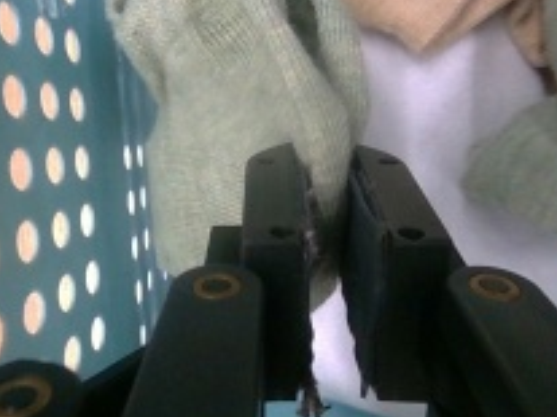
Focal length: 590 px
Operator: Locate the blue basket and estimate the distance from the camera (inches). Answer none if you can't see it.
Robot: (28, 117), 4.9 inches
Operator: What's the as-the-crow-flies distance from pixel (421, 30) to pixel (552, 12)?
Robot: ~1.1 inches
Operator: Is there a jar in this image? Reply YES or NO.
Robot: NO
